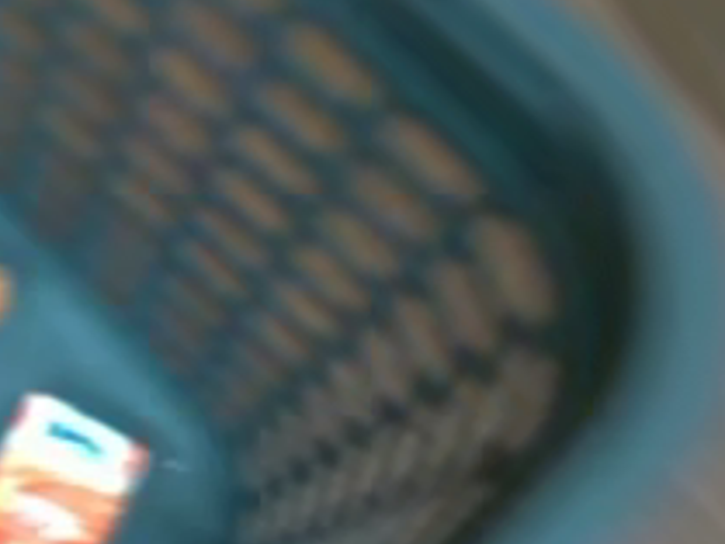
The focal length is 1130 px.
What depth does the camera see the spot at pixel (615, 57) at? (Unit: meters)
Somewhere near 0.270 m.
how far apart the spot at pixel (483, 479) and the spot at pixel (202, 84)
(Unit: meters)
I'd say 0.150 m.
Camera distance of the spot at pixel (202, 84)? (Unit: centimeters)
Depth: 33.6 cm.
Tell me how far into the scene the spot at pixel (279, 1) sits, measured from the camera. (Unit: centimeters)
About 29.7 cm from the camera.
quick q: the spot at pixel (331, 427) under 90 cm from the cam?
Yes
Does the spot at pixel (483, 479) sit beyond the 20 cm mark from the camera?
Yes
